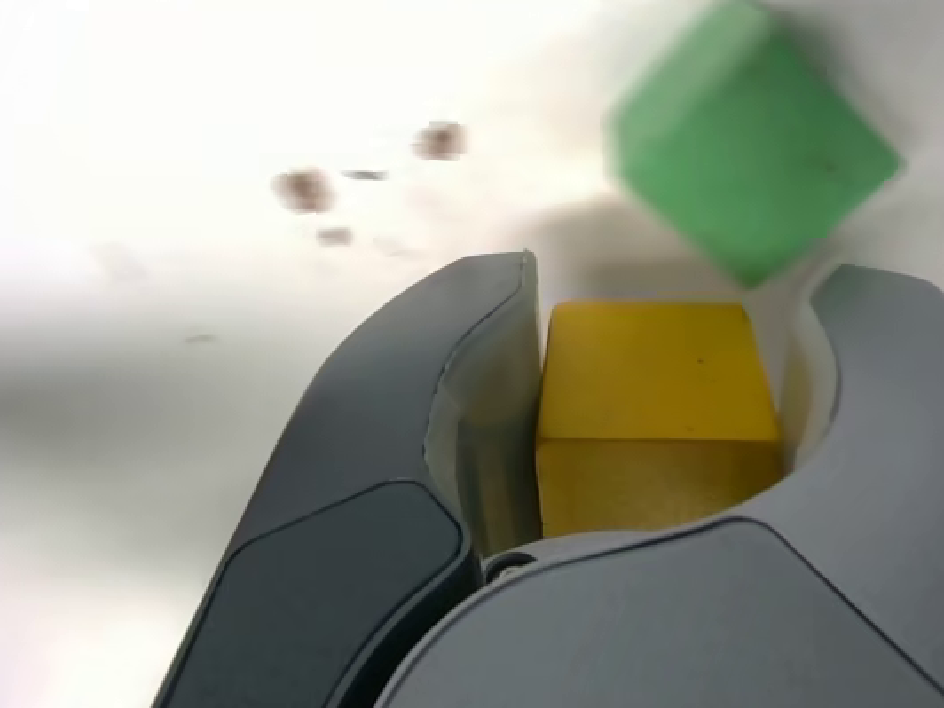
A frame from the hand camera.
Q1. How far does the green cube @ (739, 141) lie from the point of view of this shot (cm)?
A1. 13.2 cm

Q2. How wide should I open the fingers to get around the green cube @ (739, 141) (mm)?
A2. 38 mm

